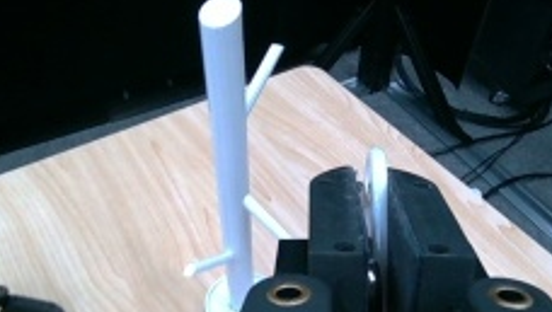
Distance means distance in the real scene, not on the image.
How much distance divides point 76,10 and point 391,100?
949mm

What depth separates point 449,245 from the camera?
76 millimetres

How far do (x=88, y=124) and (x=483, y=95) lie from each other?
120.9 cm

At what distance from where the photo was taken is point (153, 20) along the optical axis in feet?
4.680

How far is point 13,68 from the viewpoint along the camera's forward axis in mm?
1335

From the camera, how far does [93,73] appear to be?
143.9 centimetres

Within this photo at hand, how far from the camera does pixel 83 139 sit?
1.514 meters

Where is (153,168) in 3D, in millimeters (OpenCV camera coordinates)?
(-122, 13, 547)

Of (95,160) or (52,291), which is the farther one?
(95,160)

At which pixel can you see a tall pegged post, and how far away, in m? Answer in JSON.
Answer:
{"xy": [226, 134], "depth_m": 0.287}

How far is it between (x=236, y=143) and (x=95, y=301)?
0.225 meters

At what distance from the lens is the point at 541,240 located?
4.198ft

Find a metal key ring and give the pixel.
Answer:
(376, 180)

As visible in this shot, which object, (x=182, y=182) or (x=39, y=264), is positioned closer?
(x=39, y=264)

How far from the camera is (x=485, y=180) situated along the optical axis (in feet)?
4.723

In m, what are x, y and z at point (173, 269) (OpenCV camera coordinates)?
(-0.087, 0.098, 0.454)

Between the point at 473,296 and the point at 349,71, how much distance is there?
1809 mm

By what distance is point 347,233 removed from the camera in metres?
0.084

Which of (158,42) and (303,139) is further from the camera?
(158,42)
